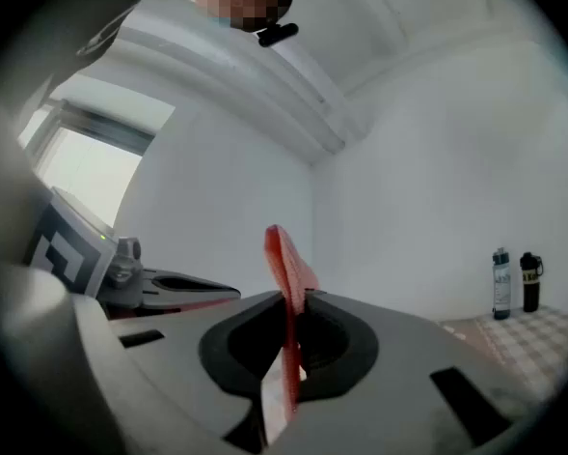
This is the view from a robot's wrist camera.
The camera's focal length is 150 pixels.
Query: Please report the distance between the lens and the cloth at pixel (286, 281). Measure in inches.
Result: 3.9 in.
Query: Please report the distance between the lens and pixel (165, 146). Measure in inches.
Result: 20.8 in.
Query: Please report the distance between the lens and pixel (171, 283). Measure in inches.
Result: 5.6 in.
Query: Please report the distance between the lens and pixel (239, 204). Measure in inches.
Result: 29.8 in.
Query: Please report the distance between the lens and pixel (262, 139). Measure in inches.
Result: 36.0 in.
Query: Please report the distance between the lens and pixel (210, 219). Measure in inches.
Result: 25.7 in.
